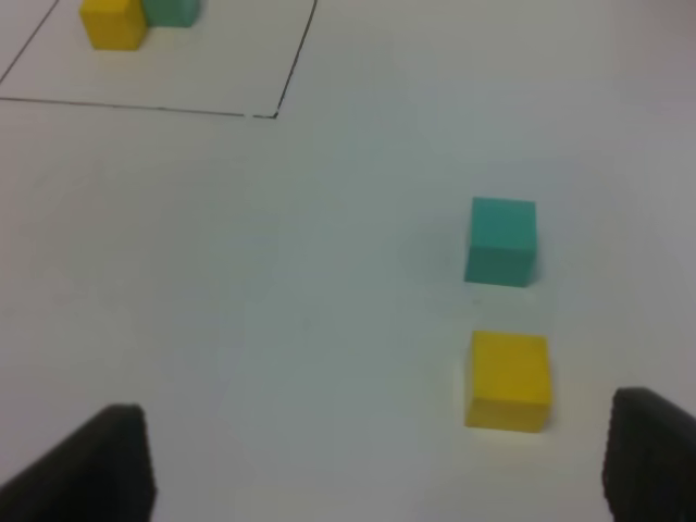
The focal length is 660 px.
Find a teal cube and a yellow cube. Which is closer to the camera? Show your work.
Teal cube: pixel (504, 223), depth ≈ 41.2 cm
Yellow cube: pixel (508, 369), depth ≈ 35.0 cm
Depths: 35.0 < 41.2
Closer: yellow cube
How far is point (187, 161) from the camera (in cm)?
50.6
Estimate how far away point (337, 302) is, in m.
0.421
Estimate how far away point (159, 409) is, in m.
0.379
